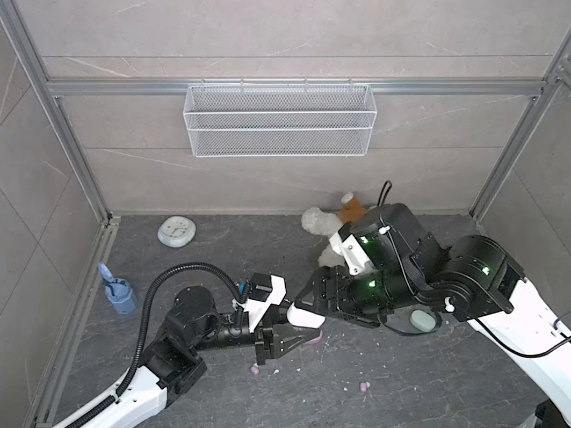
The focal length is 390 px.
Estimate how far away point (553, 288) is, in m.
0.969
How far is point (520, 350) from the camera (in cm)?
41.3
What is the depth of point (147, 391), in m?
0.519
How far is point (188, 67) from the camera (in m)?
0.915
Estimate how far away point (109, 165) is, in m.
1.125
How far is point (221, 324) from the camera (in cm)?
61.1
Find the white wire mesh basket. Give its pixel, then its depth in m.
(218, 127), 0.956 m
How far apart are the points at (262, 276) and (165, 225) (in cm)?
68.3
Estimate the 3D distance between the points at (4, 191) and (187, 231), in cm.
46.6
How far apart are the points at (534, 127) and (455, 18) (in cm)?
37.8
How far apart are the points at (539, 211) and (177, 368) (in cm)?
97.0
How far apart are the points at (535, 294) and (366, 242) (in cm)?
18.2
